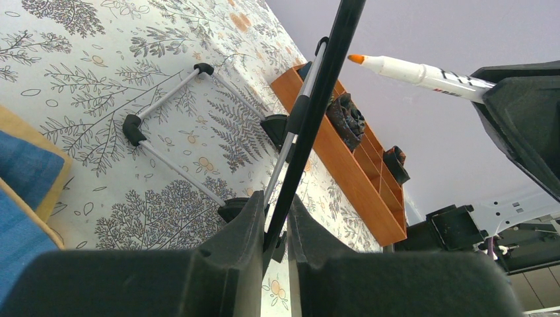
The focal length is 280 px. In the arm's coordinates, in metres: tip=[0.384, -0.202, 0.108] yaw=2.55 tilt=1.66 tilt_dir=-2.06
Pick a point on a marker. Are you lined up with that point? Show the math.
Marker: pixel (455, 85)
Going straight down, the gripper lands at: (169, 264)
Gap right in the picture ≈ 0.024 m
Gap up in the picture ≈ 0.029 m
Picture right, in the arm's axes = (cos(yaw), sin(yaw)) = (cos(2.55), sin(2.55)) = (-0.830, 0.558)
Picture up, in the arm's axes = (-sin(yaw), cos(yaw)) = (-0.558, -0.830)
Move = gap right × picture right + gap up × picture up = 0.024 × (-0.830, 0.558) + 0.029 × (-0.558, -0.830) = (-0.036, -0.011) m
New position = tip + move = (0.384, -0.202) + (-0.036, -0.011) = (0.348, -0.213) m
Distance to move = √((-0.036)² + (-0.011)²) = 0.038 m
Lined up (within 0.02 m)? 0.038 ≥ 0.02, so no
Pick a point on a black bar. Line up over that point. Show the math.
Black bar: pixel (339, 32)
Going straight down, the gripper lands at: (169, 264)
Gap right in the picture ≈ -0.047 m (measured parallel to the ground, though from here the point appears right of the landing spot)
Gap up in the picture ≈ -0.004 m
Picture right, in the arm's axes = (cos(yaw), sin(yaw)) = (cos(2.55), sin(2.55)) = (-0.830, 0.558)
Picture up, in the arm's axes = (-sin(yaw), cos(yaw)) = (-0.558, -0.830)
Move = gap right × picture right + gap up × picture up = -0.047 × (-0.830, 0.558) + (-0.004) × (-0.558, -0.830) = (0.041, -0.023) m
New position = tip + move = (0.384, -0.202) + (0.041, -0.023) = (0.425, -0.225) m
Distance to move = √(0.041² + (-0.023)²) = 0.047 m
Lined up to begin with (within 0.02 m)? 0.047 ≥ 0.02, so no
